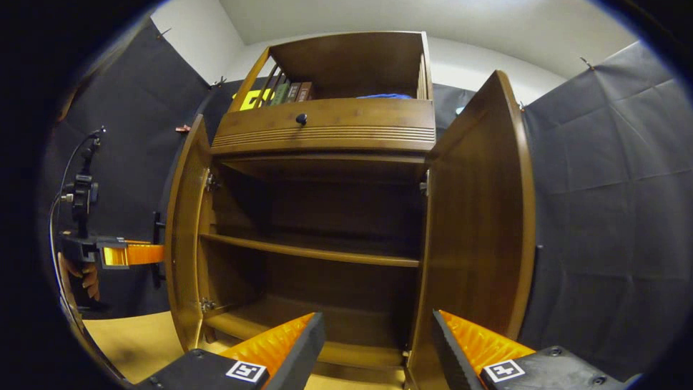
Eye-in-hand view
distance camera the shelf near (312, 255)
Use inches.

The depth is 17.2 in.

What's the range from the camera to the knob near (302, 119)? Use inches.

I'd say 19.2 in.

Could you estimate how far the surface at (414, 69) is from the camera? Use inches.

31.0 in from the camera.

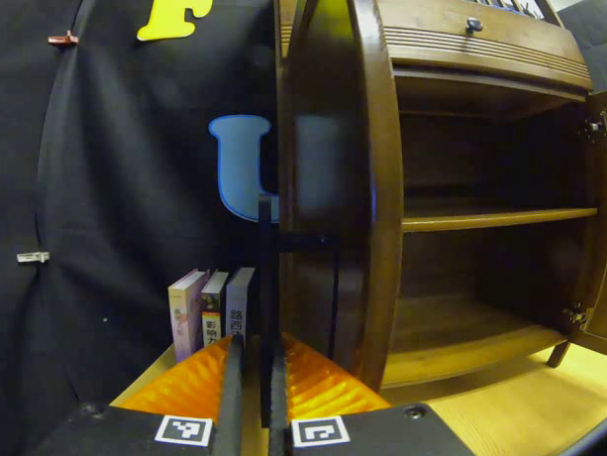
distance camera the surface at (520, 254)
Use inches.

The depth is 25.8 in.

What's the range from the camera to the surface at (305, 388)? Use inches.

I'd say 3.7 in.

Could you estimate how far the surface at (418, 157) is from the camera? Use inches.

28.6 in from the camera.

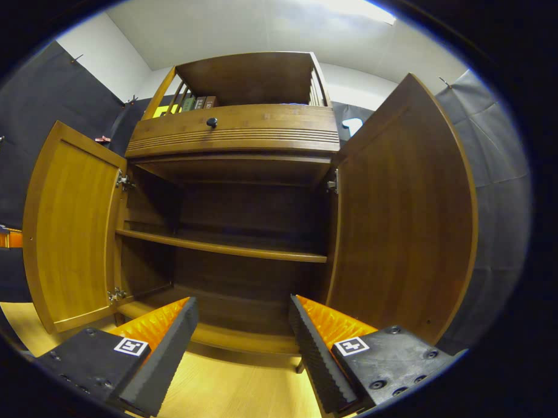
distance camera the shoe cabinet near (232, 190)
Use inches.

The depth is 29.6 in.

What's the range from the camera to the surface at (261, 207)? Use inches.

I'd say 28.9 in.

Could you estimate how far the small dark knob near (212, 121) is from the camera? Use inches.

15.6 in from the camera.

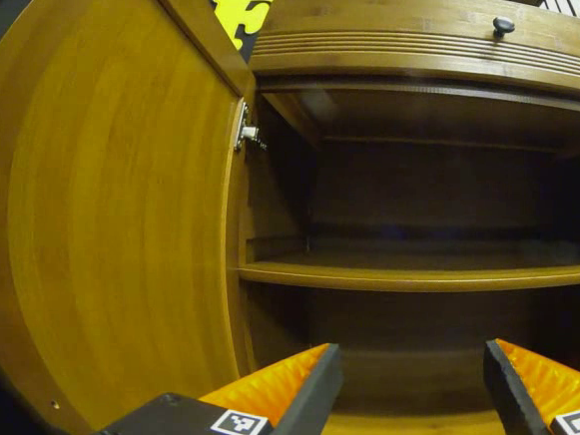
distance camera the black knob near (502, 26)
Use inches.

The depth is 9.0 in.

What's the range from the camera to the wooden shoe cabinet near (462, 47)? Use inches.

I'd say 10.2 in.

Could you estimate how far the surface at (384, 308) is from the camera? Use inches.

25.5 in from the camera.

